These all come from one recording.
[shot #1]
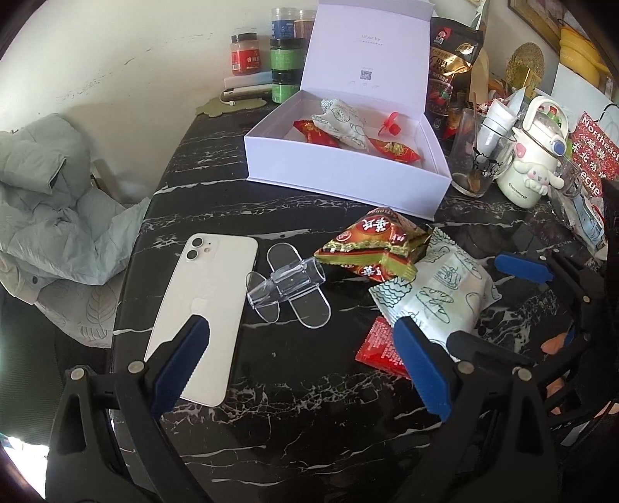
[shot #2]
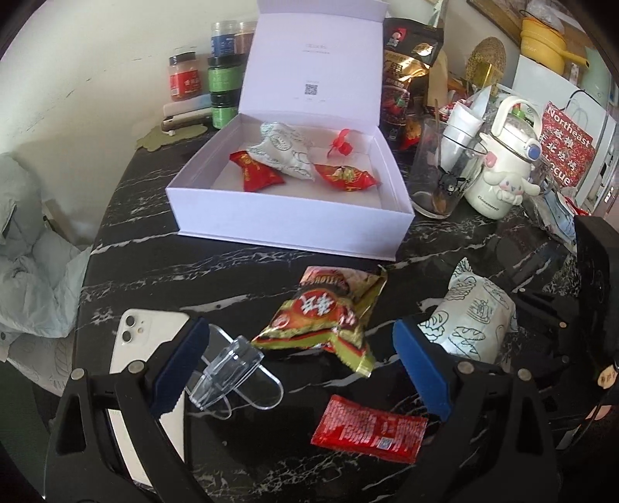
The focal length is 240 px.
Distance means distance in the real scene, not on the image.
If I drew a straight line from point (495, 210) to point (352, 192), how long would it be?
229 mm
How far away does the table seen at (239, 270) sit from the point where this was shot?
206 mm
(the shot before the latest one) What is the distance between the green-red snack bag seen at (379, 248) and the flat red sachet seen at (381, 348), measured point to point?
72 mm
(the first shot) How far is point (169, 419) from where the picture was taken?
117 mm
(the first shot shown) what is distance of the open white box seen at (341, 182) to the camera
242 mm
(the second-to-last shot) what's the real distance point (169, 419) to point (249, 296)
117 mm
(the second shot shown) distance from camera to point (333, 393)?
143 mm
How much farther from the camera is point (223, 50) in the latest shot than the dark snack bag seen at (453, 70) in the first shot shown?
52 mm
